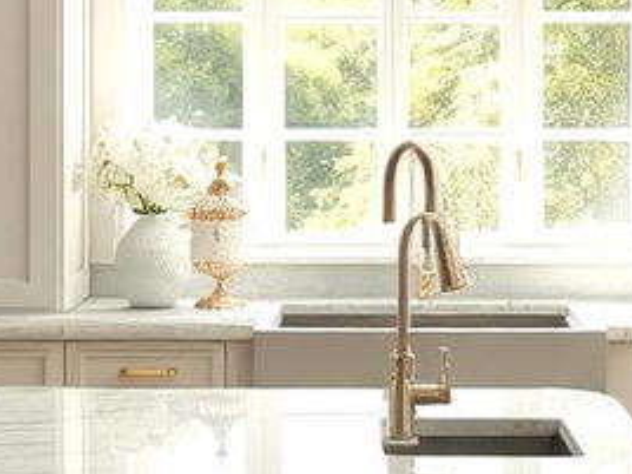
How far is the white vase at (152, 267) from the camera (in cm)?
492.6
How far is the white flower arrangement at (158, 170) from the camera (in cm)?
501.6
